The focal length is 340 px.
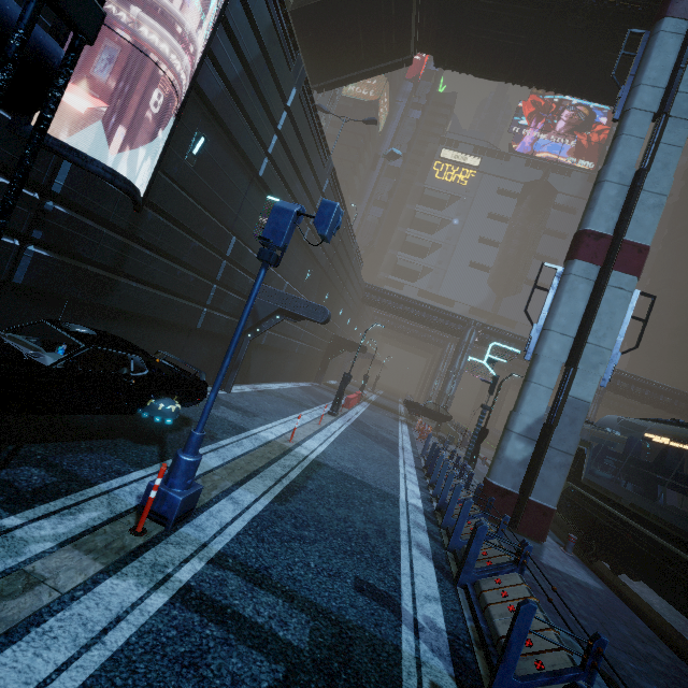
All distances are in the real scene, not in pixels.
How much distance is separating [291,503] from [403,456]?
9625 millimetres

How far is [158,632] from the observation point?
137 inches

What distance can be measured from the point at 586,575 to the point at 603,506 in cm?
237

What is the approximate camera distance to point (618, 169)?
11.6 m

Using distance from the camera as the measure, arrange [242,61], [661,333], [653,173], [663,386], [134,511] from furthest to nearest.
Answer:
[661,333] → [663,386] → [653,173] → [242,61] → [134,511]

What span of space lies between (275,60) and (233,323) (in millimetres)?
9284

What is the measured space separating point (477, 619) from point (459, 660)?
38.8 inches

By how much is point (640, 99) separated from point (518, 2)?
755 centimetres

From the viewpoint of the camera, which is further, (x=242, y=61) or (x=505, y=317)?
(x=505, y=317)

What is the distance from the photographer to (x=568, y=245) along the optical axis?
245 feet

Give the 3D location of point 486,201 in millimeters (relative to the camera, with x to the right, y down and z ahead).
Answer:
(32504, -32504, 78500)

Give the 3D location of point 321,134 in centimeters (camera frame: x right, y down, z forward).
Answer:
(-110, -1048, 1723)

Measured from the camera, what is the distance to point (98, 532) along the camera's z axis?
4.44m

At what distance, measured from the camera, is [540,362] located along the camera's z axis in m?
11.4

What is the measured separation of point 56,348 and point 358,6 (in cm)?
2009

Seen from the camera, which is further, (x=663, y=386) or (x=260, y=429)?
(x=663, y=386)

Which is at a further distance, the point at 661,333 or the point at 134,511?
the point at 661,333

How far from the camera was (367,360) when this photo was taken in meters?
61.8

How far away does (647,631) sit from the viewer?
7.75 m

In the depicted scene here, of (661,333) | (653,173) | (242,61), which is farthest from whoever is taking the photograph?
(661,333)

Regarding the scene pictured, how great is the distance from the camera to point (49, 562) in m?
3.76

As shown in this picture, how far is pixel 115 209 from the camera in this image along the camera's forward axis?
7.78 metres

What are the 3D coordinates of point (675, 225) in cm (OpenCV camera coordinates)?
(7285, -2609, 7556)
